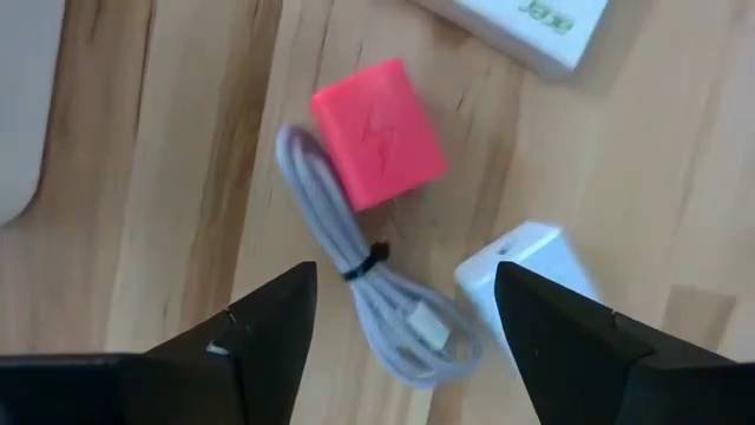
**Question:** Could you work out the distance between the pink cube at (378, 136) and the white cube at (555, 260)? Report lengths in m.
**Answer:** 0.073

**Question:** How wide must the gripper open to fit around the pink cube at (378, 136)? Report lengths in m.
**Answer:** 0.032

